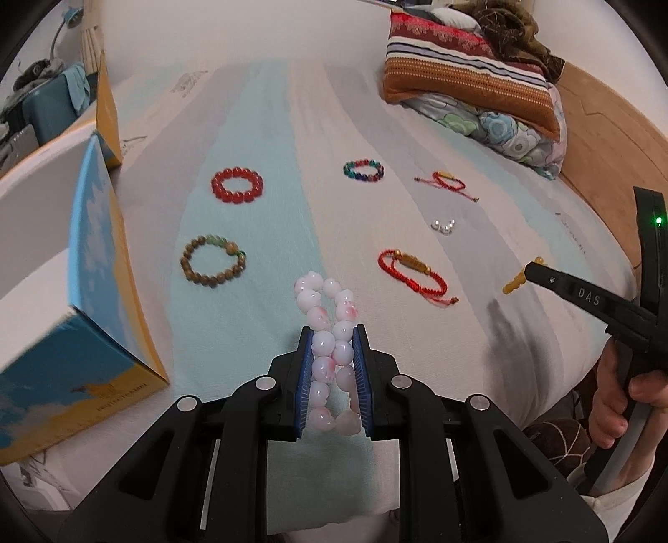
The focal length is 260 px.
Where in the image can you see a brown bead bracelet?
(212, 265)

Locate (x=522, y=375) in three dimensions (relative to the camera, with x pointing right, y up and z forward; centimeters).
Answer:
(20.7, -10.9, 20.5)

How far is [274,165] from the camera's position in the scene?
0.343 meters

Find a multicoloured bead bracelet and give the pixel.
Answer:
(363, 170)

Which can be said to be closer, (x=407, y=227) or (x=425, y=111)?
(x=407, y=227)

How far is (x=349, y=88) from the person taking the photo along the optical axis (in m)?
0.729

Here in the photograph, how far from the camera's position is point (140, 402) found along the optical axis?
0.451 feet

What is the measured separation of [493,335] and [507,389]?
0.201 ft

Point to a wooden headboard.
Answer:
[606,125]

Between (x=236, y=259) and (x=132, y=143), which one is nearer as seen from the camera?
(x=236, y=259)

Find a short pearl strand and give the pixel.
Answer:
(444, 227)

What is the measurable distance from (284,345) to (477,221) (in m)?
0.337

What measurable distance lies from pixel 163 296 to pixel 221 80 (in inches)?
34.00

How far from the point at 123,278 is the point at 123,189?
21.4cm

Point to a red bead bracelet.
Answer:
(237, 185)

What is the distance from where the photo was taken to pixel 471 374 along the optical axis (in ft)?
0.657

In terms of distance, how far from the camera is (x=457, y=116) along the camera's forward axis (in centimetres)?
68.7

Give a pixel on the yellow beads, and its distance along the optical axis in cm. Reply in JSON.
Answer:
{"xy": [516, 283], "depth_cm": 21.4}

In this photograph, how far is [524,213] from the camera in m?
0.420

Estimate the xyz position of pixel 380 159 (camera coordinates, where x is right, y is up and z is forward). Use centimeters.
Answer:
(8.5, 20.2, 41.2)

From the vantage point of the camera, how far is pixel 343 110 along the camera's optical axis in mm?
584

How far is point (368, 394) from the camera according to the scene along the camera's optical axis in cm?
7.6

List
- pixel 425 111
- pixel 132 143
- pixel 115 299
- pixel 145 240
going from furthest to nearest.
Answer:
1. pixel 425 111
2. pixel 132 143
3. pixel 145 240
4. pixel 115 299
